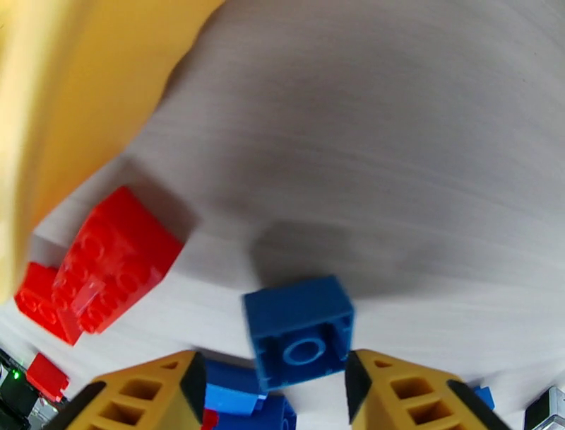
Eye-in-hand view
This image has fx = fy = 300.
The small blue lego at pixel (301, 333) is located 14 mm from the end effector's fingertips.
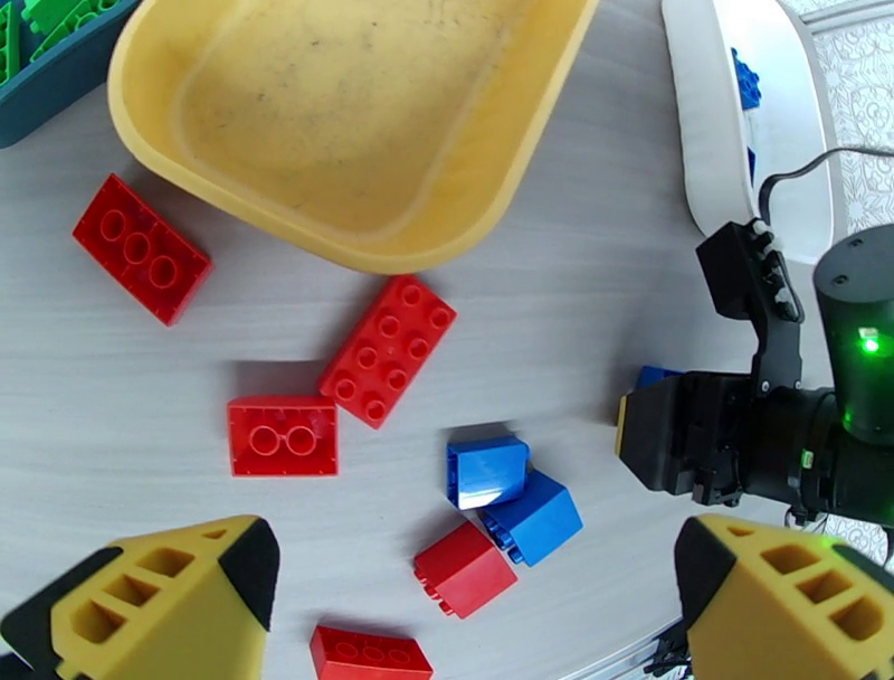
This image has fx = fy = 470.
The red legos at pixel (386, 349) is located 121 mm from the end effector's fingertips.
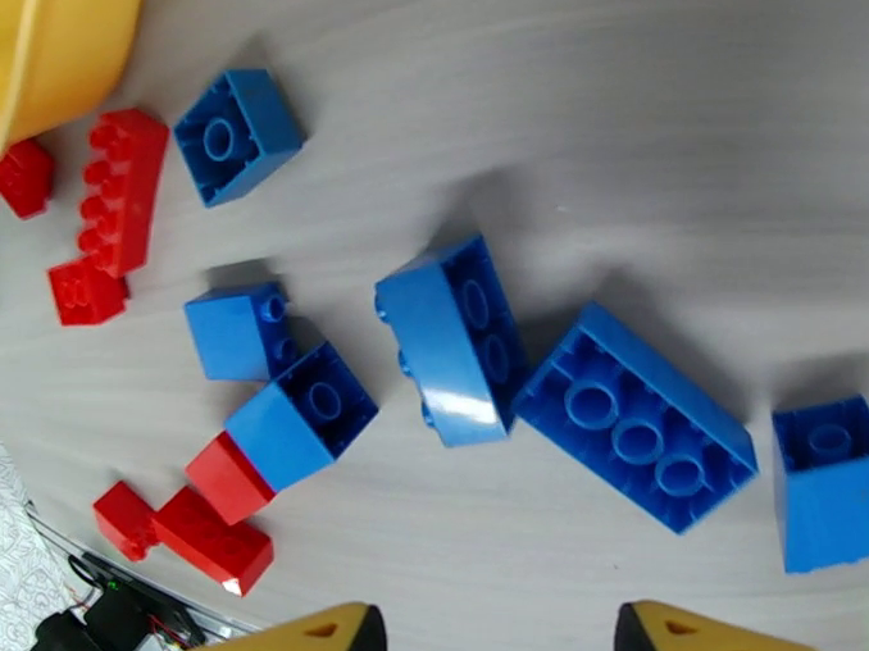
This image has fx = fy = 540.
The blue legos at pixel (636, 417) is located 62 mm from the end effector's fingertips.
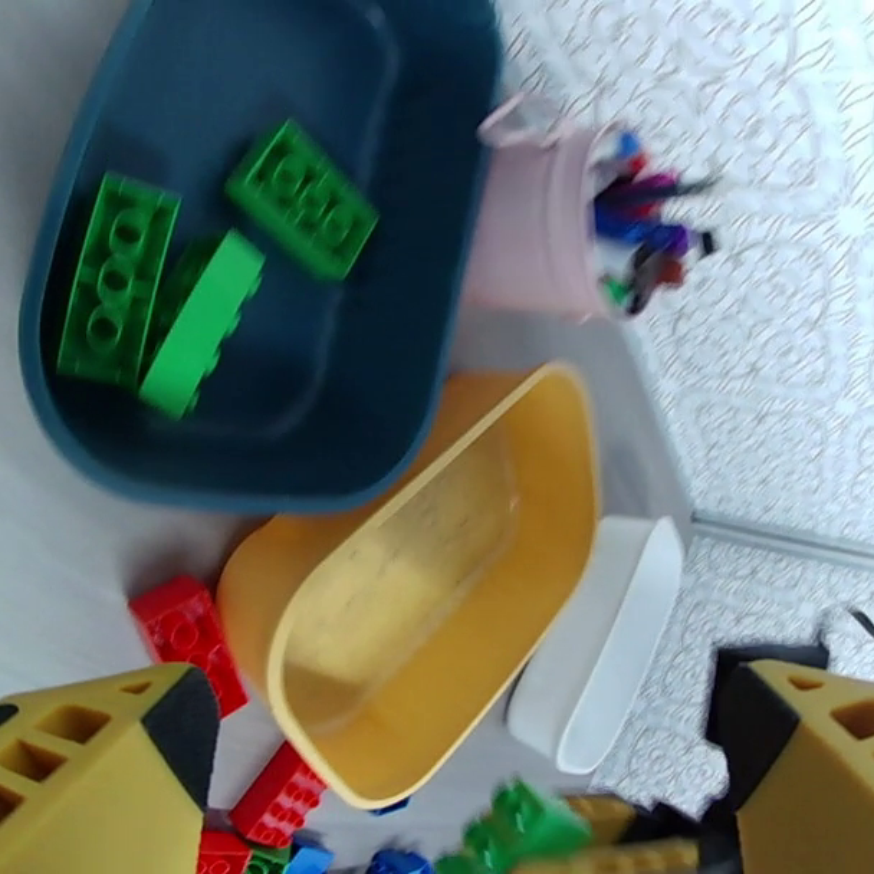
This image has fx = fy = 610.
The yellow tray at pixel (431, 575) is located 277 mm from the end effector's fingertips.
